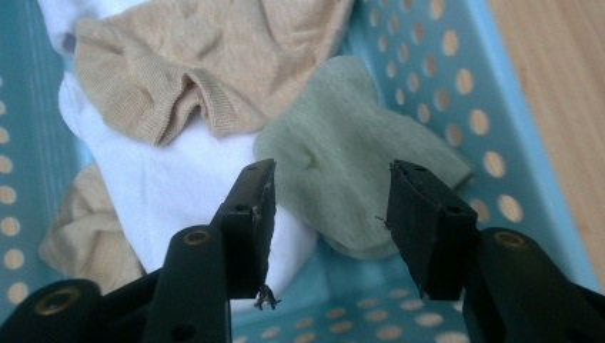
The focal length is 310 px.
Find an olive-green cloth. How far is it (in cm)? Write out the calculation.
Pixel: (334, 140)
Opposite edges: (303, 219), (400, 115)
Span in pixels = √((400 − 303)² + (219 − 115)²) = 142 px
True span ≈ 5.8 cm
Depth = focal length × true span ÷ span in pixels = 310 × 5.8 ÷ 142 = 12.7 cm
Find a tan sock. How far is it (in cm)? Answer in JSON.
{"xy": [223, 56], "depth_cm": 15.8}
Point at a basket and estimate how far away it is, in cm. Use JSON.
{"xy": [427, 46], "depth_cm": 12.2}
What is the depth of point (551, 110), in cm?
17.8
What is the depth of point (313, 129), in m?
0.142
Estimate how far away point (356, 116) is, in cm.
12.6
